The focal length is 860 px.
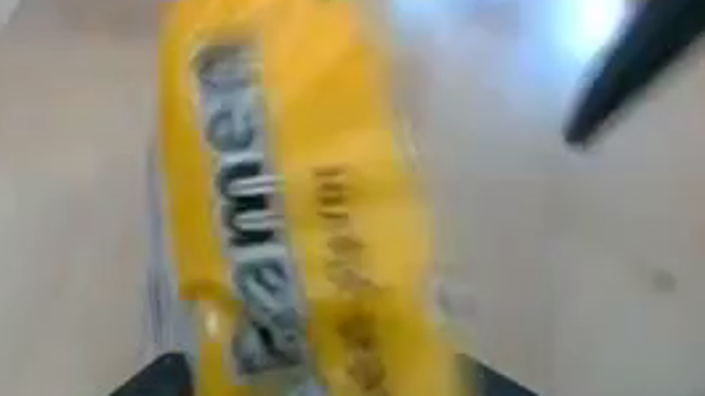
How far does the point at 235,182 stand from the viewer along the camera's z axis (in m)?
0.108

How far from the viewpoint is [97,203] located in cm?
22.9

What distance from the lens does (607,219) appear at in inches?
12.45

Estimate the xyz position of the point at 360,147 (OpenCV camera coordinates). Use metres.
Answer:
(0.001, -0.006, 0.107)

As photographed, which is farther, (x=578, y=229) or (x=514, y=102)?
(x=514, y=102)

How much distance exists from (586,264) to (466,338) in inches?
2.50

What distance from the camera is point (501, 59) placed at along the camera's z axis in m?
0.352

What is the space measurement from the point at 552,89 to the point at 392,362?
0.278 m

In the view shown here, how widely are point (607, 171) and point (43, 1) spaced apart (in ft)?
0.687

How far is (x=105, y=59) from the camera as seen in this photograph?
26.4cm

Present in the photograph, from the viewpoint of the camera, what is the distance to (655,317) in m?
0.293

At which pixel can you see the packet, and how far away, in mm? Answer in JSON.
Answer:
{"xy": [307, 346], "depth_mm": 94}

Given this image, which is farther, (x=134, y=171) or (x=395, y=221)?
(x=134, y=171)

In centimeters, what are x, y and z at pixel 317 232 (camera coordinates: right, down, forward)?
(-0.4, 0.4, 10.0)

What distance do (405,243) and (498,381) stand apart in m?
0.018

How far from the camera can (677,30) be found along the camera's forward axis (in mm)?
196

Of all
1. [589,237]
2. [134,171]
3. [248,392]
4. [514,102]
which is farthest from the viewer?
[514,102]

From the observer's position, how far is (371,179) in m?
0.103
